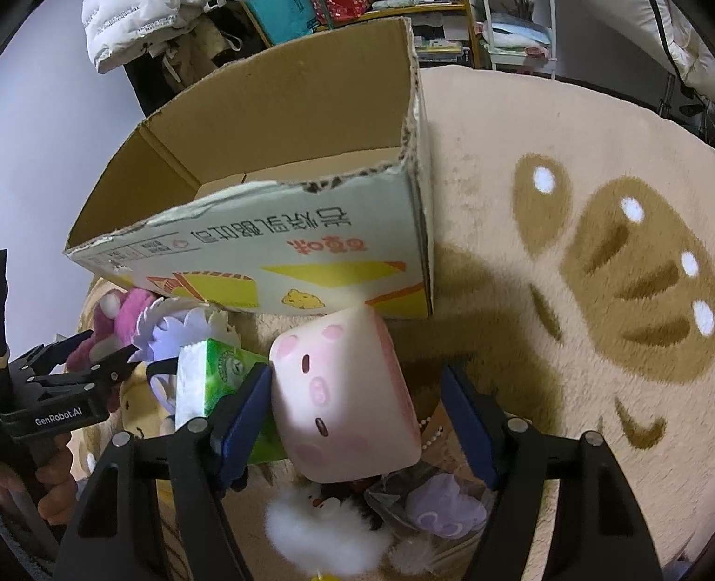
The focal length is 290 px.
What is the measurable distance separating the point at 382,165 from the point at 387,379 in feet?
0.237

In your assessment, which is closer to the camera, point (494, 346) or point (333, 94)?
point (494, 346)

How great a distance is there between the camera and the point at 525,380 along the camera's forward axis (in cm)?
12.4

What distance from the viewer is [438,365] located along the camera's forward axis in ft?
0.465

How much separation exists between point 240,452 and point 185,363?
4.8cm

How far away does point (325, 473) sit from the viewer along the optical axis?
0.099 m

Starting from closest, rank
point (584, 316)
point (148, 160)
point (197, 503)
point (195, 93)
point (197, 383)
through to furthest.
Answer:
point (197, 503) < point (197, 383) < point (584, 316) < point (195, 93) < point (148, 160)

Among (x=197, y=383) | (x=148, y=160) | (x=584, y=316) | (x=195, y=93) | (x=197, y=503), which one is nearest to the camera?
(x=197, y=503)

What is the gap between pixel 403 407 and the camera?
0.098 metres

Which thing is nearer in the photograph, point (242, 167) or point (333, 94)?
point (333, 94)

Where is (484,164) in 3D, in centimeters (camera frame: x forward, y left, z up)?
(18.5, -9.5, 9.4)

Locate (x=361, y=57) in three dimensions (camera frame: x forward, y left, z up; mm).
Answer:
(140, -3, 150)

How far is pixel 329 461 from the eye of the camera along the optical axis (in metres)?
0.097

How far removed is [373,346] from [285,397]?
0.132 feet

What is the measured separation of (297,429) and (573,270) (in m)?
0.169

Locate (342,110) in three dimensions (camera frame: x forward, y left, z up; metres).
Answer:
(0.184, 0.011, 0.133)

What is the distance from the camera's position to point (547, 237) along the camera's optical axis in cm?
14.8

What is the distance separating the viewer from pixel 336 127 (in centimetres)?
19.9

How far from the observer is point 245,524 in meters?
0.129

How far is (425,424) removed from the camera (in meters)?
0.132

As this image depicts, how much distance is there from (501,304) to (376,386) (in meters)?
0.089

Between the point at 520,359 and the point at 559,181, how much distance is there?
13.5 centimetres

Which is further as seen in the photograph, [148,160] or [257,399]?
[148,160]
